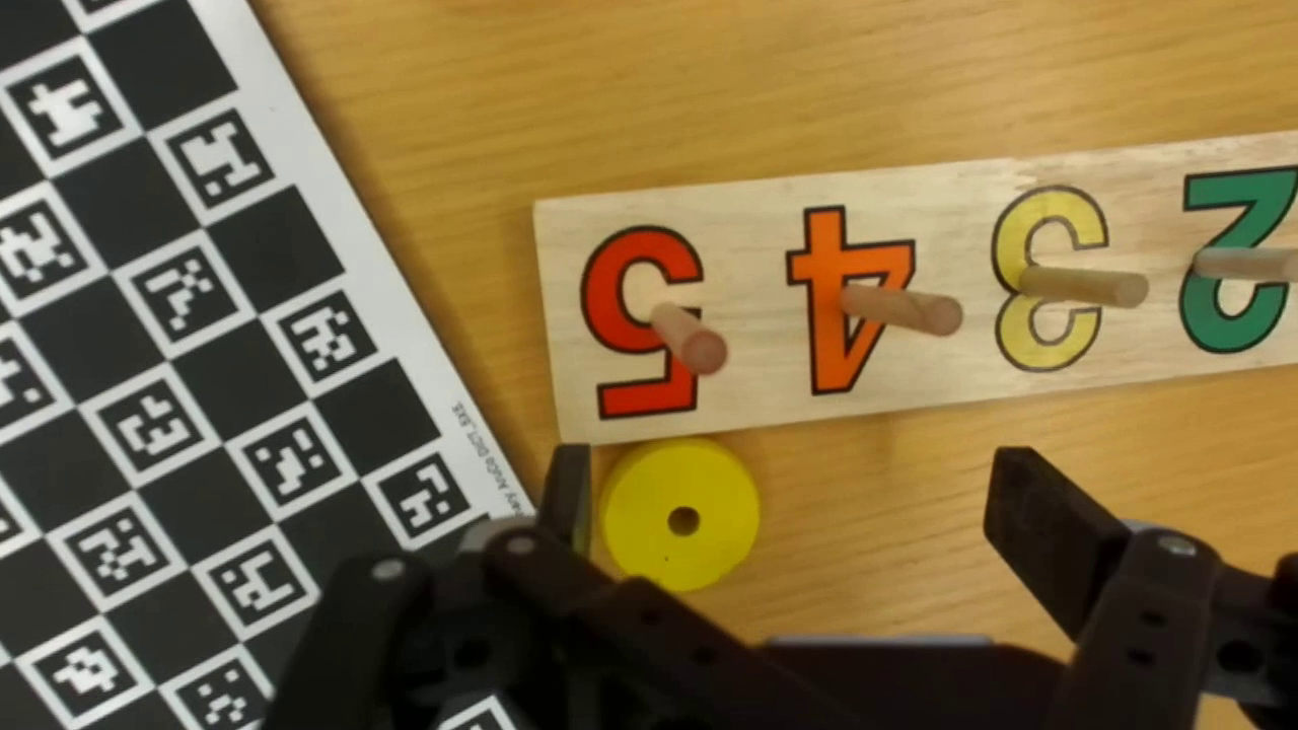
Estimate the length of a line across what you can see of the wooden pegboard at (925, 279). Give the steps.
Actual size ≈ 5.3 cm
Opposite edges: (914, 167), (939, 406)
Apparent size = √((939 − 914)² + (406 − 167)²) = 240 px
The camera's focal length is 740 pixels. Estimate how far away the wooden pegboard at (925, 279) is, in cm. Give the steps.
Depth = focal length × actual size ÷ apparent size = 740 × 5.3 ÷ 240 = 16.3 cm
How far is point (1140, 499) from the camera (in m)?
0.192
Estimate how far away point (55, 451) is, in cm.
15.2
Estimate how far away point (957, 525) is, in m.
0.188
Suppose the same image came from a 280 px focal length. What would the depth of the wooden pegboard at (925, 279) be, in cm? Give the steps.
Depth = focal length × actual size ÷ apparent size = 280 × 5.3 ÷ 240 = 6.2 cm
